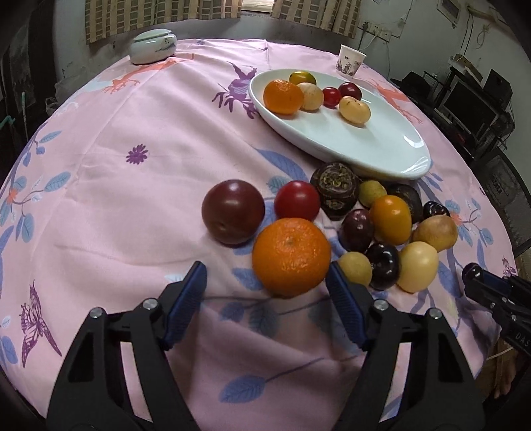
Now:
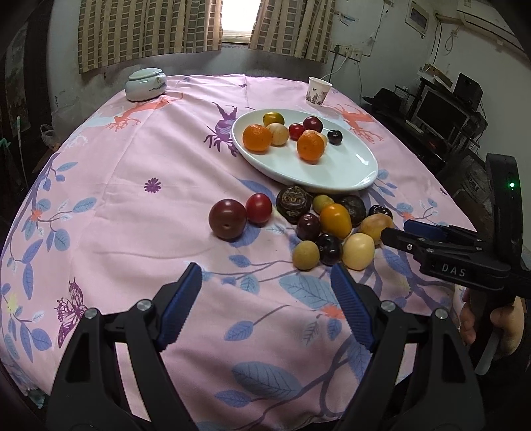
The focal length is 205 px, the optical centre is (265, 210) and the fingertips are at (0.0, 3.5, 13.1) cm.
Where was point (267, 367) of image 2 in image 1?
out of view
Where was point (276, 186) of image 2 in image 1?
[309, 161]
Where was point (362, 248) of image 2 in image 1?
[424, 264]
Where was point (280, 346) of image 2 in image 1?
[303, 413]
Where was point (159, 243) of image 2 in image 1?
[133, 240]
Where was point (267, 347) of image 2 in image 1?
[283, 414]
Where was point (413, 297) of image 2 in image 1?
[463, 328]
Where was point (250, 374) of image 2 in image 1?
out of view
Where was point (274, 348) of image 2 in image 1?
[293, 415]
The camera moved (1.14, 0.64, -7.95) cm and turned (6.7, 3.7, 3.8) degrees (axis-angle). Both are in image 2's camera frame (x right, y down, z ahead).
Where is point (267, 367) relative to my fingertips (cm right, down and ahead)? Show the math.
Same point in image 1: out of view, so can't triangulate
Estimated depth ~ 12.0 cm
Right of the camera ~ 0.2 cm
Down from the camera ~ 11.8 cm
From the fingertips = (right, down, depth) - fingertips = (0.2, 11.8, 12.0) - (0.0, 3.5, 13.1) = (0.2, 8.3, -1.1) cm
Between the fingers? no
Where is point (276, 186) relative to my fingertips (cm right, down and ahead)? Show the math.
Same point in image 1: (309, 161)
Lens distortion: small
With the camera's turn undone = (309, 161) rotated by (-6.7, -3.7, -3.8) degrees = (292, 184)
Shift in x = 292 - 276 = 16 px
Pixels from centre = 292 - 265 = 27 px
Depth = (focal length * move right - pixels from centre * move ahead) / shift = (205 * 1.14 - 27 * (-7.95)) / 16 = (233.7 - (-214.65)) / 16 = 448.35 / 16 = 28.0 cm
Right of the camera = (x - centre x) * depth / focal length = (276 - 265) * 28.0 / 205 = 1.5 cm
Down from the camera = (y - centre y) * depth / focal length = (186 - 210) * 28.0 / 205 = -3.3 cm
From the fingertips = (right, down, depth) - fingertips = (1.5, -3.3, 28.0) - (0.0, 3.5, 13.1) = (1.5, -6.8, 14.9) cm
Between the fingers? no
